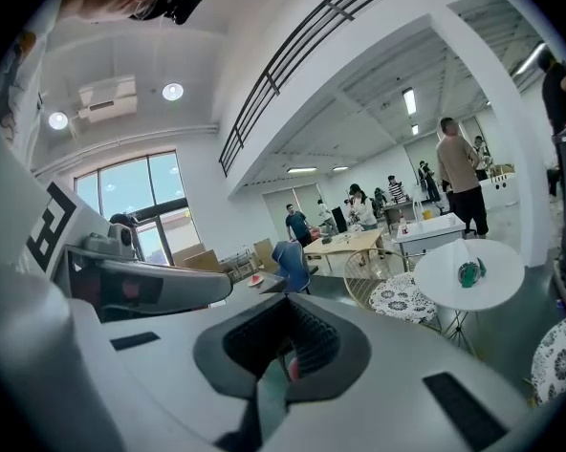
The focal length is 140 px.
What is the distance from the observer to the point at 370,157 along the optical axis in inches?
190.41

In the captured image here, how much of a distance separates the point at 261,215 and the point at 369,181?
14.884ft

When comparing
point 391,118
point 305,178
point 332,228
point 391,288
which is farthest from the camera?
point 305,178

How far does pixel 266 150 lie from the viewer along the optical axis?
2.363m

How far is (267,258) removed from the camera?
4.709 metres

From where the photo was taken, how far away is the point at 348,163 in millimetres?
5279

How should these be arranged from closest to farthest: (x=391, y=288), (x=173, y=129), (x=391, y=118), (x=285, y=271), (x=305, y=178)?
(x=391, y=288) → (x=285, y=271) → (x=391, y=118) → (x=173, y=129) → (x=305, y=178)

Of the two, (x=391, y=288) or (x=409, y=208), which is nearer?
(x=391, y=288)

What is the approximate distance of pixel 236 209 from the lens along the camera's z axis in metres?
4.522

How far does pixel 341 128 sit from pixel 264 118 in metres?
1.833

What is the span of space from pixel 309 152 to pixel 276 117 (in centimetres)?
203.8

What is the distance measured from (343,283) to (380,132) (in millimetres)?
4319

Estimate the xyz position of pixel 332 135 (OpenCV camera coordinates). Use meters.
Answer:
(1.157, -2.163, 2.977)

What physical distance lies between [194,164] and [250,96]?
2764 millimetres

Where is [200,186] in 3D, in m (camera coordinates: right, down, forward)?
(-2.497, -1.167, 3.963)

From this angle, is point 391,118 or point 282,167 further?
point 282,167

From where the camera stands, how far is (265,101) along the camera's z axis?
2.104m

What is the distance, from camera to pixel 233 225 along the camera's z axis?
4.403m

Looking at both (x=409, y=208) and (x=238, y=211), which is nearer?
(x=409, y=208)

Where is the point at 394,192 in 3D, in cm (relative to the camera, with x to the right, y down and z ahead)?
(282.6, -84.4, 305.2)

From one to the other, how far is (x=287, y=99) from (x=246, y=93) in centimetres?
173.0

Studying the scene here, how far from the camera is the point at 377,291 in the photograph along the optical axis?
753 millimetres

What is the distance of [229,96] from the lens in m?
2.971
